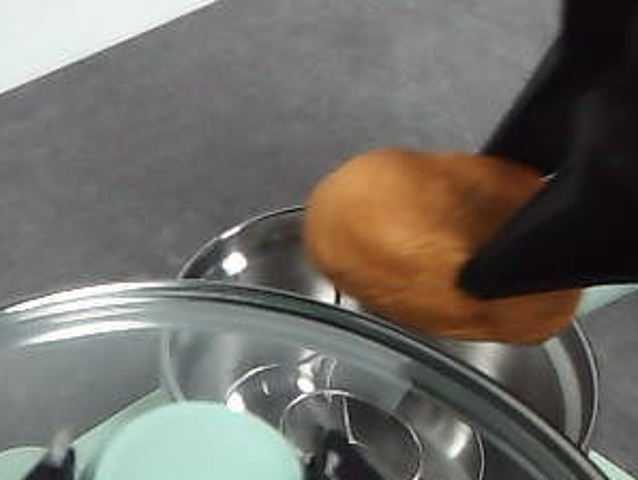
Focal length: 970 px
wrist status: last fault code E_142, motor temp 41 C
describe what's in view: A black gripper holds an orange-brown potato-like object over a shiny metal pot, with a glass lid with a mint green knob in front, on a grey surface.
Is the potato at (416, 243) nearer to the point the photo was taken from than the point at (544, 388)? yes
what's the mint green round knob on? on the glass lid
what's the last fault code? E_142
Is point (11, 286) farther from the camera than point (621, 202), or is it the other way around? Point (11, 286).
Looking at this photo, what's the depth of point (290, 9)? Looks like 33 inches.
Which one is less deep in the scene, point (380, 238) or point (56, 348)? Point (56, 348) is closer to the camera.
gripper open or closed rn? closed around an object
